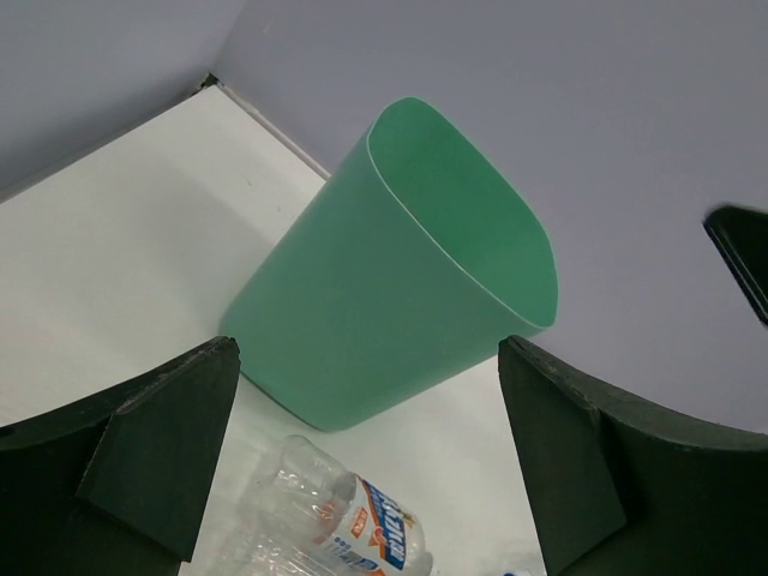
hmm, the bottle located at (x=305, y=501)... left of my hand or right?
Left.
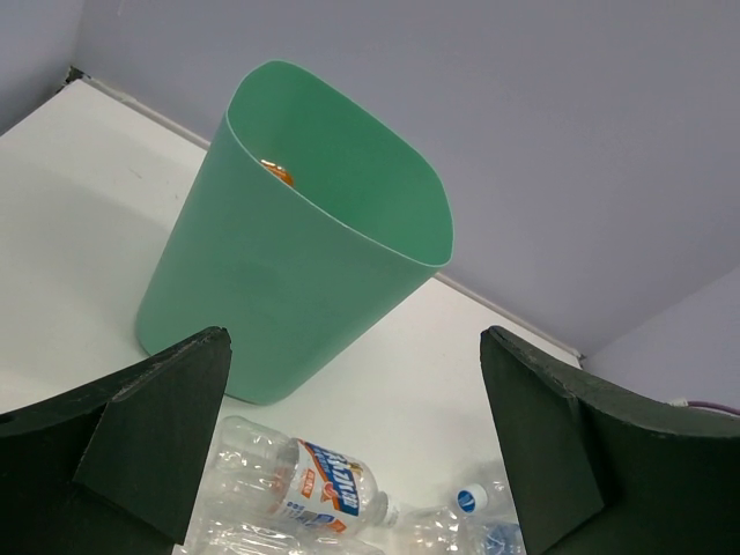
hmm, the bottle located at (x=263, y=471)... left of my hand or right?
Left.
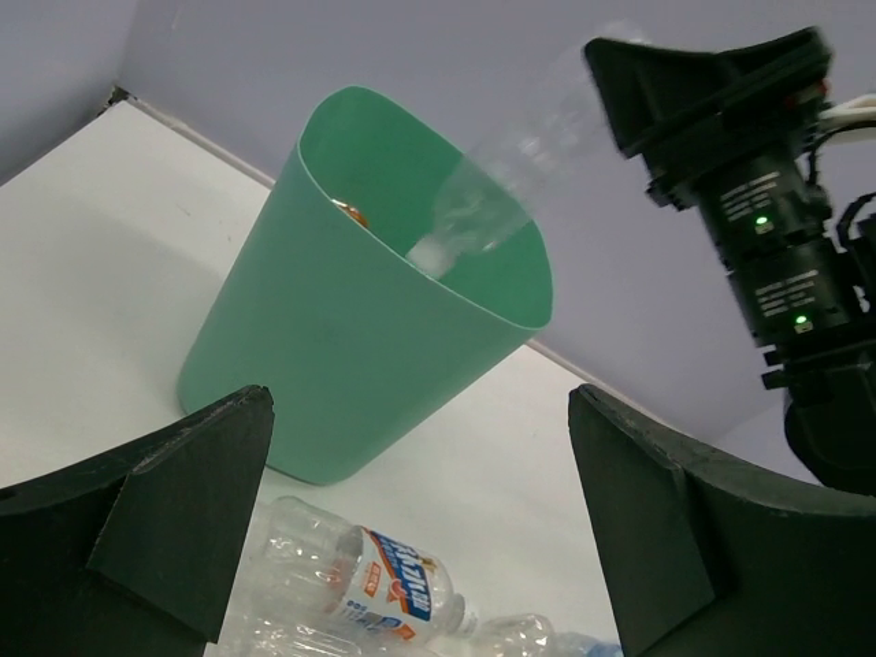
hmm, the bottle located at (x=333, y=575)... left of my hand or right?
Left.
